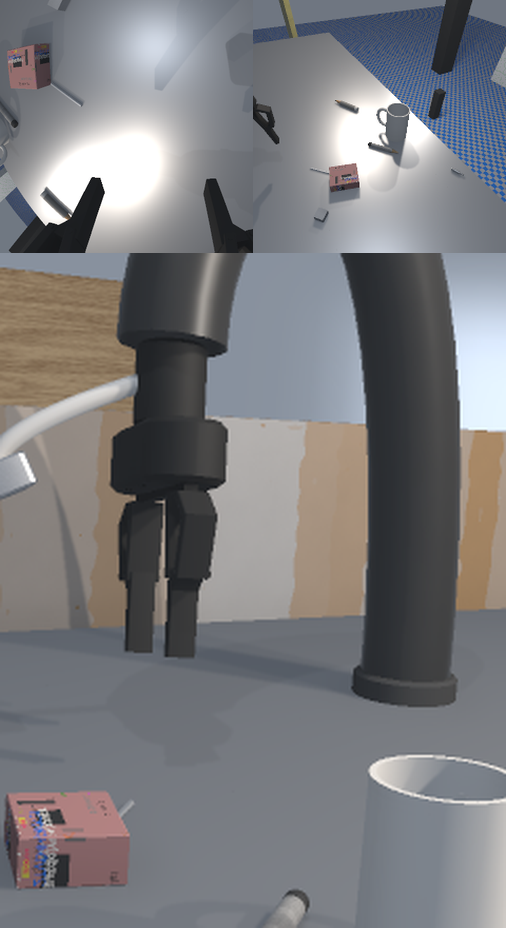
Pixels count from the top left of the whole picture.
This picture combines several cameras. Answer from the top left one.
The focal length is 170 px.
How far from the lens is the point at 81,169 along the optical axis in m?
0.268

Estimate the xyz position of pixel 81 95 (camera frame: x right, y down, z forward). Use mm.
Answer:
(-56, -37, 210)

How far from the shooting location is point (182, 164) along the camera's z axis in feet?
0.640

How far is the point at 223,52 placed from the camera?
131mm

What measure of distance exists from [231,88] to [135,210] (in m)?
0.231

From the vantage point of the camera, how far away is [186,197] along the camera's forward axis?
215 millimetres

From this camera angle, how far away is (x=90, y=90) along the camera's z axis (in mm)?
201

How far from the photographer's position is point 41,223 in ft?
6.361

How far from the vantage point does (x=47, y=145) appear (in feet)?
0.915

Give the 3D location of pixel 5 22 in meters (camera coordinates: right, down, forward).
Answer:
(-0.219, -0.173, 0.217)

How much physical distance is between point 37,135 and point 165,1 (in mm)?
275

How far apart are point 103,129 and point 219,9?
18.5 centimetres

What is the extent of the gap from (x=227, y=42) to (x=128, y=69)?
0.332 feet

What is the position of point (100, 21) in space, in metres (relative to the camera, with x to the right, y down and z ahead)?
(-0.032, -0.111, 0.163)

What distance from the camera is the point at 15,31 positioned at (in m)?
0.215

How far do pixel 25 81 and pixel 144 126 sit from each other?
0.550 feet

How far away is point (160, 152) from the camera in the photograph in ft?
0.656
